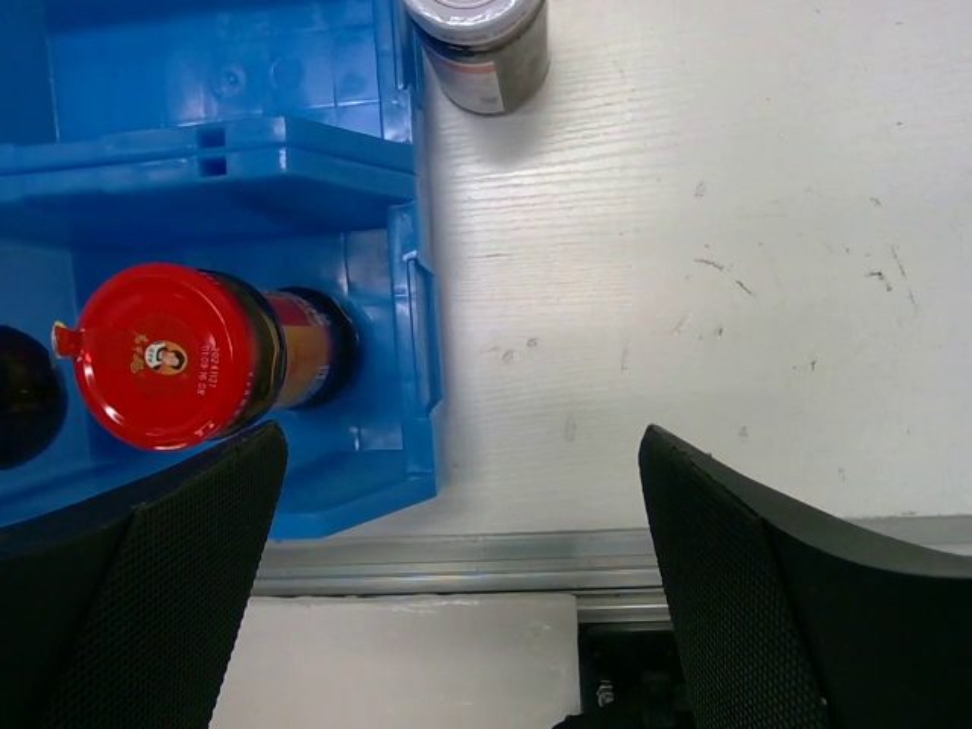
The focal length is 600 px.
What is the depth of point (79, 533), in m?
0.080
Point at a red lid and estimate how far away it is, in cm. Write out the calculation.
Position in the image: (163, 348)
Endpoints: (109, 281), (218, 430)
Size in pixels = sqrt((218 - 109)^2 + (430 - 281)^2) = 185 px
Actual size ≈ 6.4 cm
Distance = focal length * actual size / size in pixels = 600 * 6.4 / 185 = 20.8 cm
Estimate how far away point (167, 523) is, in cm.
9.6
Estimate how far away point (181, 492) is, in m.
0.101
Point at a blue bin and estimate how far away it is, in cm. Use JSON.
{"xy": [237, 137], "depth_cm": 22.3}
